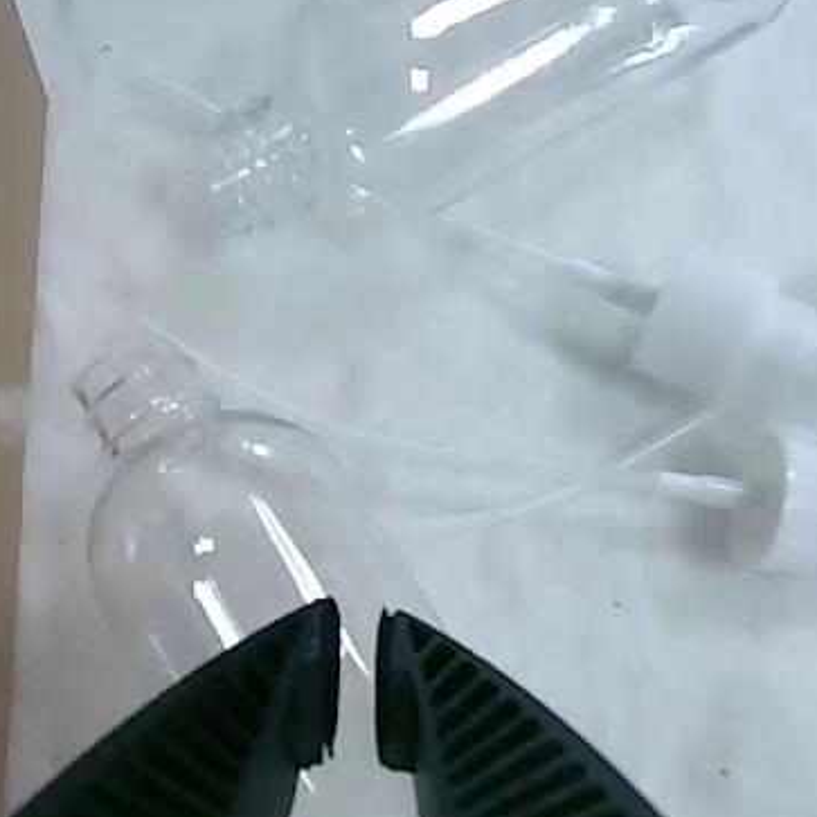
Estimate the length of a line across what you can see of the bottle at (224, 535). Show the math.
Physical size ≈ 5.0 cm
Opposite edges: (146, 652), (297, 428)
Size in pixels = √((297 − 146)² + (652 − 428)²) = 270 px
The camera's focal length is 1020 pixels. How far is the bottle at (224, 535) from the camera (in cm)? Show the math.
Distance = focal length × physical size / size in pixels = 1020 × 5.0 / 270 = 18.9 cm
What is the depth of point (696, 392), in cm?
19.3
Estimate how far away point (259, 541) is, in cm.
18.7
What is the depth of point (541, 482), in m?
0.194
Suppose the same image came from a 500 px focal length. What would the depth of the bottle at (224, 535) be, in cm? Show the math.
Distance = focal length × physical size / size in pixels = 500 × 5.0 / 270 = 9.3 cm
